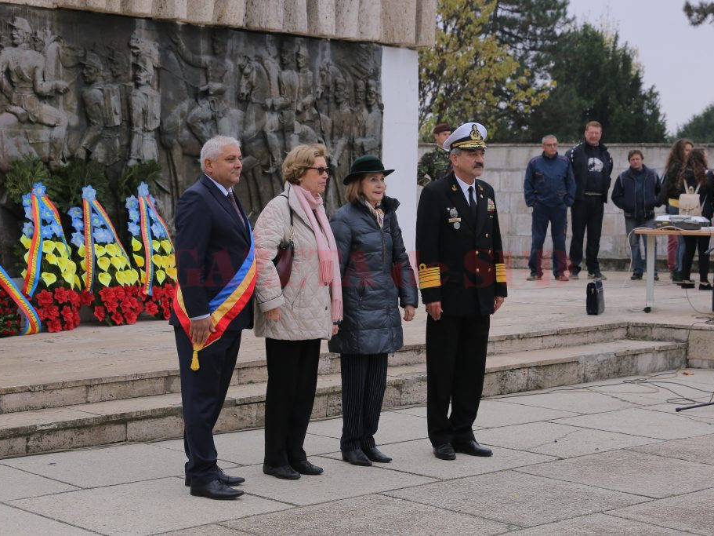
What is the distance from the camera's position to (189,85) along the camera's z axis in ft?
38.5

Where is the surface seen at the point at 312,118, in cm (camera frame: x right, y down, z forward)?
(-52, -175, 1298)

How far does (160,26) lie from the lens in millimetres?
11459

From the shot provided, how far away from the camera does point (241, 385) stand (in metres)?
8.31

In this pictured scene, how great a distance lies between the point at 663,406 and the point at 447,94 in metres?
29.5

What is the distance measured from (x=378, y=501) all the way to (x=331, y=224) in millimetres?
1760

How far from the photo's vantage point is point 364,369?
22.1ft

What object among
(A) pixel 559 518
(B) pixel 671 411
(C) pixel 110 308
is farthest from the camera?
(C) pixel 110 308

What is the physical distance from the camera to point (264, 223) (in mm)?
6283

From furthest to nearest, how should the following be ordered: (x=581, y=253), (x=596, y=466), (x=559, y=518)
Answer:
(x=581, y=253) > (x=596, y=466) > (x=559, y=518)

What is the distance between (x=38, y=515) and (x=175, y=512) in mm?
646

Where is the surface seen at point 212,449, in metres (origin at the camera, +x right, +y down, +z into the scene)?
(-0.76, 0.95, 5.86)

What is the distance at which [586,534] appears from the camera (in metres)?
5.22

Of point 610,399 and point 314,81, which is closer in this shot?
point 610,399

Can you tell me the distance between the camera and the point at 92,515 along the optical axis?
17.7ft

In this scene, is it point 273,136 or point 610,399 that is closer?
point 610,399

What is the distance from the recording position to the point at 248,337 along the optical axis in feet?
33.3

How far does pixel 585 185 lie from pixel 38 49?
8.35 meters

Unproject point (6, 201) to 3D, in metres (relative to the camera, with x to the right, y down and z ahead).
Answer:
(-3.25, -0.62, 10.37)

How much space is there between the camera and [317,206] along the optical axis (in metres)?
6.47

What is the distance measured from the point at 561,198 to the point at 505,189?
4.14 metres

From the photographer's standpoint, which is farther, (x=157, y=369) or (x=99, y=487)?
(x=157, y=369)

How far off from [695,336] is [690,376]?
0.66 meters
